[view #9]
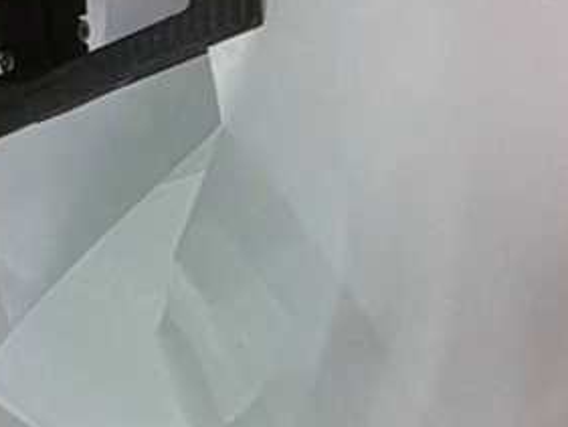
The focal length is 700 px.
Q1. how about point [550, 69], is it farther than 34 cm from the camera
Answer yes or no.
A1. no

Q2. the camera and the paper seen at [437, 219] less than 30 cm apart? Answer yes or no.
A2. yes

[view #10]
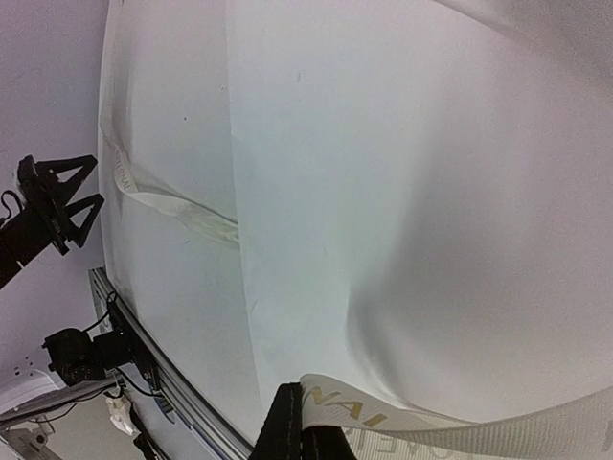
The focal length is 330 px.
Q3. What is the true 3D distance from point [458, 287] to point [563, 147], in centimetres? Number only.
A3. 8.0

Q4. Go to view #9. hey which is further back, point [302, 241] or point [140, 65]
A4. point [302, 241]

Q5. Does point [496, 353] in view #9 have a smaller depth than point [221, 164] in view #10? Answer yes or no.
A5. yes

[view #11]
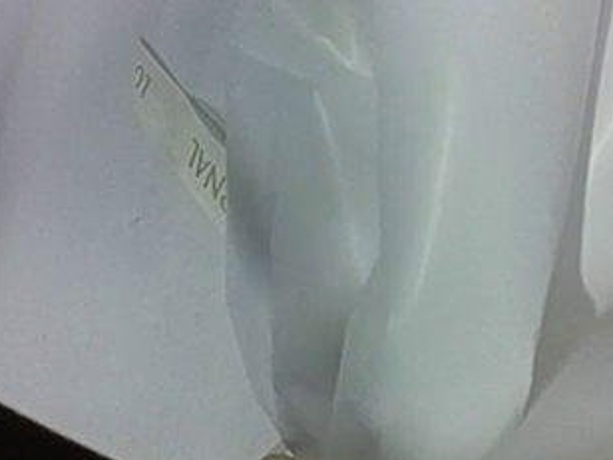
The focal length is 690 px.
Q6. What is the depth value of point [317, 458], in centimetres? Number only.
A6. 10.4

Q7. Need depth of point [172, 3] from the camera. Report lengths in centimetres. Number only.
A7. 27.2

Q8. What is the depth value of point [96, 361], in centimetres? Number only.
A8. 29.1

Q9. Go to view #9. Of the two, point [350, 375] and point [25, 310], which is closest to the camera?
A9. point [350, 375]

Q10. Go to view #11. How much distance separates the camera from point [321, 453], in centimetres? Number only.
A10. 10.3

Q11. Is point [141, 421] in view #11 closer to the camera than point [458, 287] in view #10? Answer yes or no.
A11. no

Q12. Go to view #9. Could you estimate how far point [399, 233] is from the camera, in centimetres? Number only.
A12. 18.4

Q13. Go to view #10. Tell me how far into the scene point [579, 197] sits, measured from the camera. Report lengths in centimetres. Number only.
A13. 9.8

